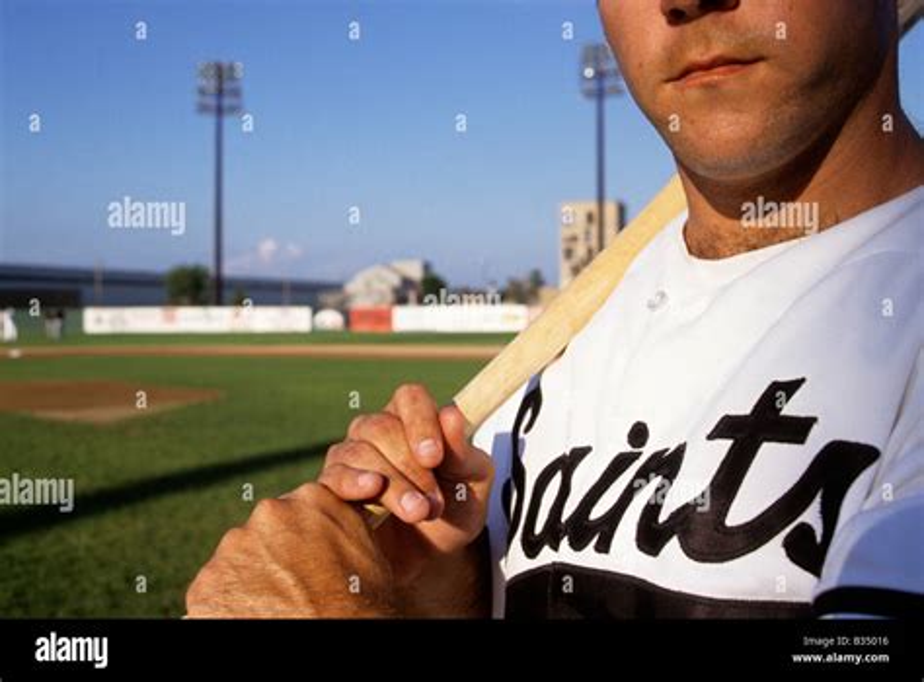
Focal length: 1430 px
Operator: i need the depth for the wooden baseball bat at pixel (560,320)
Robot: That's 27.1 inches.
